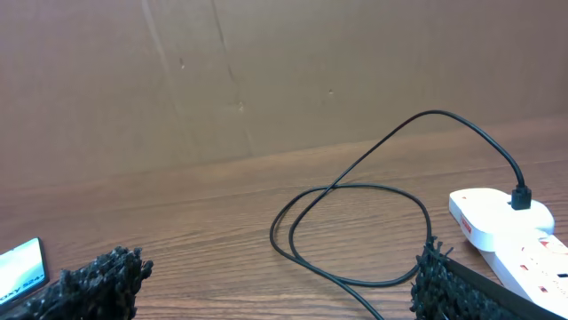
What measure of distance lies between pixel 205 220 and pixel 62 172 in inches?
21.10

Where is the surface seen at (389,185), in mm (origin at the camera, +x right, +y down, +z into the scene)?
(170, 42, 455)

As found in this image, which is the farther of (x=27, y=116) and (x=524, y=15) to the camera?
(x=27, y=116)

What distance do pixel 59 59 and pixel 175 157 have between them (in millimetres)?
322

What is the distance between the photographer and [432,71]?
0.554 metres

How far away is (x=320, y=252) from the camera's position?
1.163 feet

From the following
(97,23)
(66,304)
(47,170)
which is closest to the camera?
(66,304)

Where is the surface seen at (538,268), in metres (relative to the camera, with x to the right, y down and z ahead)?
(0.223, 0.095, 0.248)

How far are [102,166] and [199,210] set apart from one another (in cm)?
39.2

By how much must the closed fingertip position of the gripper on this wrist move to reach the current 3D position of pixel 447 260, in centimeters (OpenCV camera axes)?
(4.8, -0.6, -1.3)

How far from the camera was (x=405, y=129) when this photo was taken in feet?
1.986

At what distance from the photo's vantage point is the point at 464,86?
1.831ft

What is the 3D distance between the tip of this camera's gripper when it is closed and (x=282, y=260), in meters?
0.277

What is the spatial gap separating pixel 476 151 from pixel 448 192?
0.141 m

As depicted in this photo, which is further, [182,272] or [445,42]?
[445,42]

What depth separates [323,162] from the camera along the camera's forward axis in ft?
1.874

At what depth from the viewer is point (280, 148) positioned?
0.656 metres

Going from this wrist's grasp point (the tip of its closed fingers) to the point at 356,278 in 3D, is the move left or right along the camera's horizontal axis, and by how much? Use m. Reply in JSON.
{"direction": "right", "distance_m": 0.081}

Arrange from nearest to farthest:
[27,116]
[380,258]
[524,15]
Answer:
1. [380,258]
2. [524,15]
3. [27,116]

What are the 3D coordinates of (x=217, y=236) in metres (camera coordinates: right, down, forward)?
(-0.094, 0.115, 0.426)

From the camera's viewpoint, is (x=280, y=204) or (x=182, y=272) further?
(x=280, y=204)

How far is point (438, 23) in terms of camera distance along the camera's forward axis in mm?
518

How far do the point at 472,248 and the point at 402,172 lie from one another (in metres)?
0.184

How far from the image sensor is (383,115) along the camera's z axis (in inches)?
23.60

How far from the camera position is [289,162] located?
60.2 cm

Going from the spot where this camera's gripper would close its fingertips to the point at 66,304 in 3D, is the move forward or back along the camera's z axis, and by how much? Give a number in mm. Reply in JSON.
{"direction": "back", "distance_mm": 33}

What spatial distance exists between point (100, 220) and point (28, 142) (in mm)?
384
